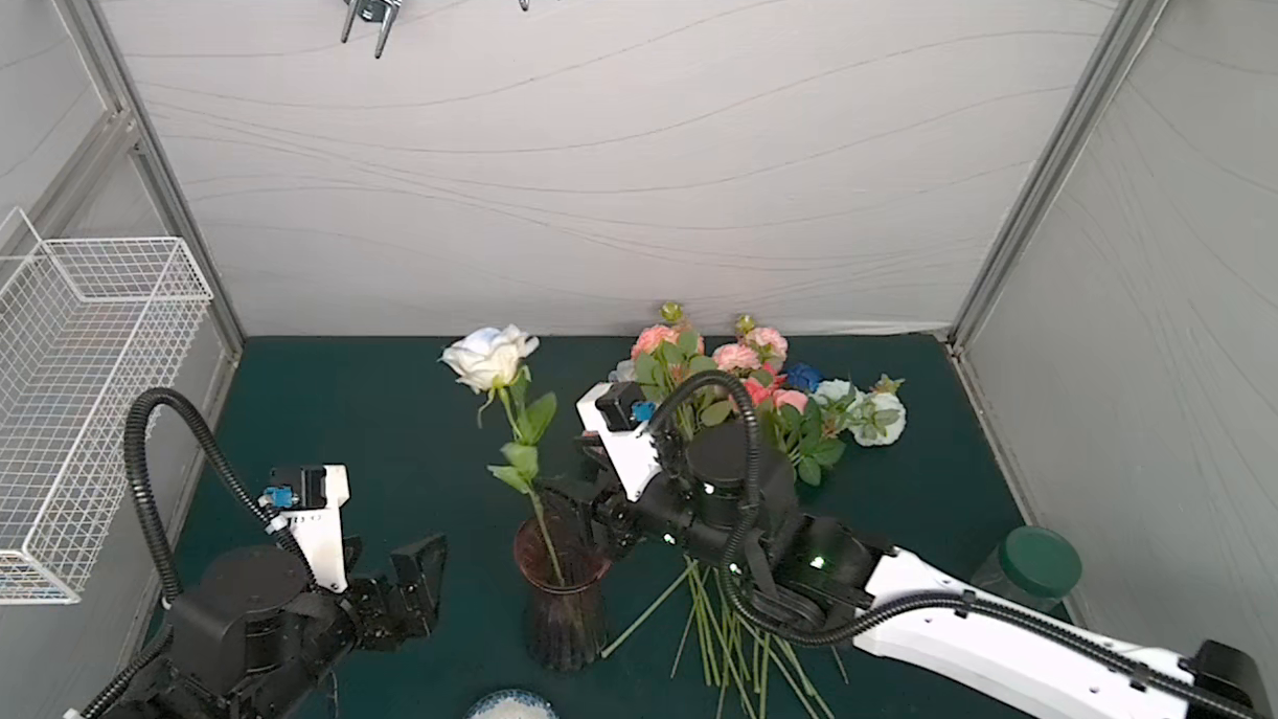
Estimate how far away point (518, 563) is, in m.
0.74
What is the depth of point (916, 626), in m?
0.49
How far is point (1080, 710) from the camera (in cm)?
45.0
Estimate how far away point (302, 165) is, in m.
1.04
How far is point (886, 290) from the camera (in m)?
1.22
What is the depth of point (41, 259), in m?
0.78
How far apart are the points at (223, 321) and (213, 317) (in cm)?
1.5
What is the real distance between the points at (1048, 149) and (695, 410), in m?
0.58
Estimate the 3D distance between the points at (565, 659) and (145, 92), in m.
0.87
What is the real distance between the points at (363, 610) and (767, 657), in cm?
52.3
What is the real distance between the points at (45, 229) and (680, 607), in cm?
80.8
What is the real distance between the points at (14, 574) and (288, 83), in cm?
64.6
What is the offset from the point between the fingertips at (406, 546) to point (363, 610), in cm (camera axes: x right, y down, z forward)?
-1.0, 2.8, -9.8
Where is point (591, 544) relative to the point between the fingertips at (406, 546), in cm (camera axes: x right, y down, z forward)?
15.7, -0.4, -1.1
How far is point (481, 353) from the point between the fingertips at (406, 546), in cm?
18.0
